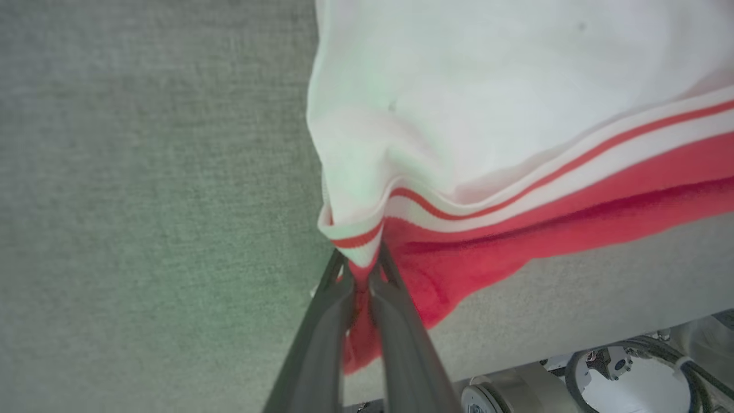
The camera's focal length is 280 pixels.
Question: When you look at this photo, can you tell me which of the two, point (658, 303) or point (437, 299), is positioned farther away from the camera that took it? Tell me briefly.
Answer: Depth comparison of point (658, 303) and point (437, 299): the farther is point (658, 303).

Question: i need the depth for point (148, 336)
Tell me briefly.
Answer: The range from the camera to point (148, 336) is 100 millimetres.

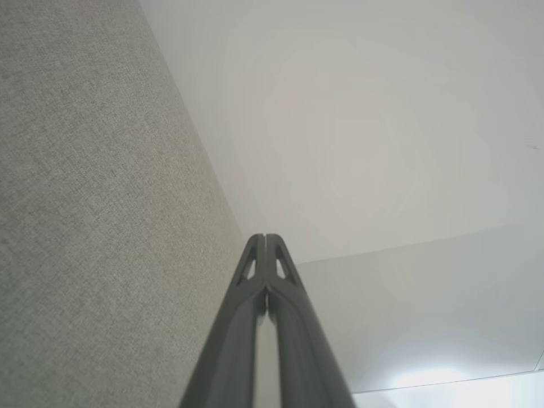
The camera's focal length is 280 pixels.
Question: When you look at this photo, can you tell me which of the two, point (542, 93) or point (152, 333), is positioned farther away from the camera that took it? Tell me briefly.
Answer: Depth comparison of point (542, 93) and point (152, 333): the farther is point (542, 93).

Question: i need the depth for point (12, 137)
Tell me briefly.
Answer: The range from the camera to point (12, 137) is 139 millimetres.

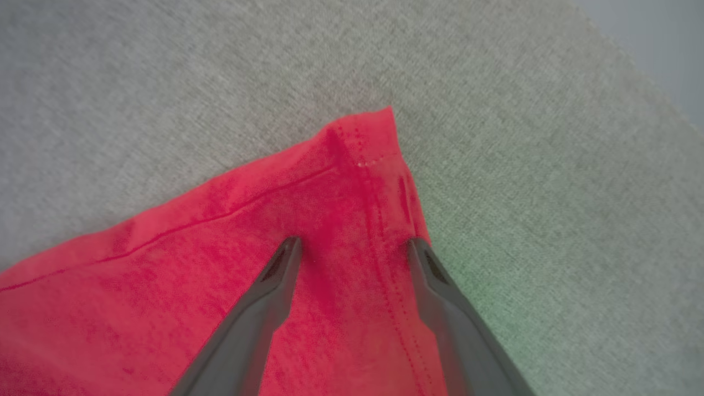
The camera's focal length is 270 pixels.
Question: i need the depth for point (301, 42)
Tell me briefly.
Answer: The range from the camera to point (301, 42) is 116 millimetres.

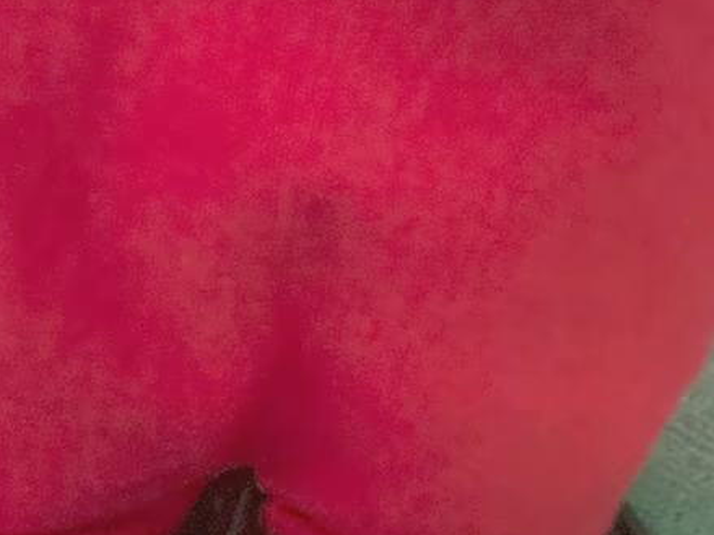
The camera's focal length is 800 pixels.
Question: i need the depth for point (485, 148)
Tell me briefly.
Answer: The range from the camera to point (485, 148) is 90 millimetres.

